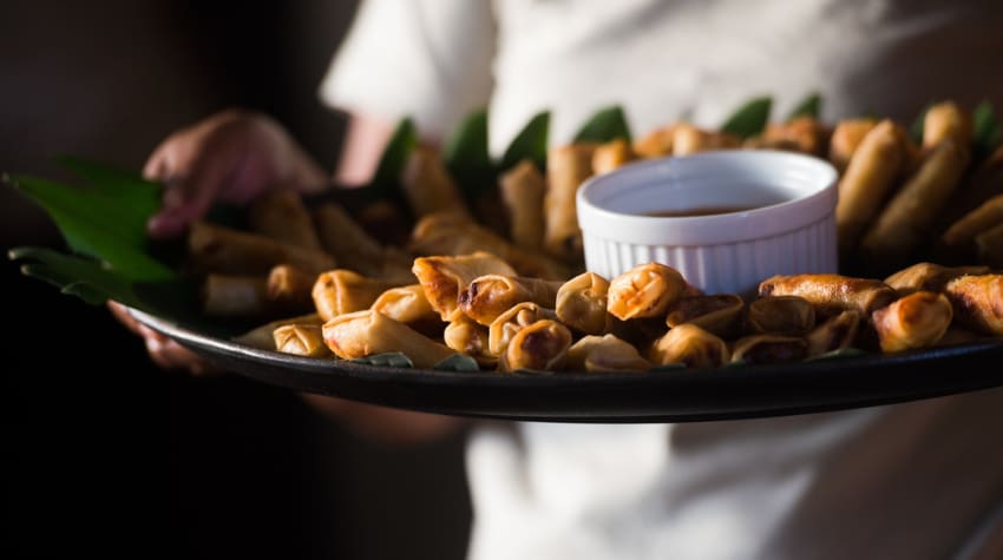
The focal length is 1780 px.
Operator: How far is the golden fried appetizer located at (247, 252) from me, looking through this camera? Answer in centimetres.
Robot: Roughly 70.5 centimeters.
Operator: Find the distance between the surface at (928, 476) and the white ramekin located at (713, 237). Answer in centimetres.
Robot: That's roughly 19.7 centimeters.
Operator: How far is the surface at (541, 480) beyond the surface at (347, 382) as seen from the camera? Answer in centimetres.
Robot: The surface at (541, 480) sits 24.6 centimeters further back.
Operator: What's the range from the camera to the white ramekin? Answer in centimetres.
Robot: I'd say 60.6 centimeters.
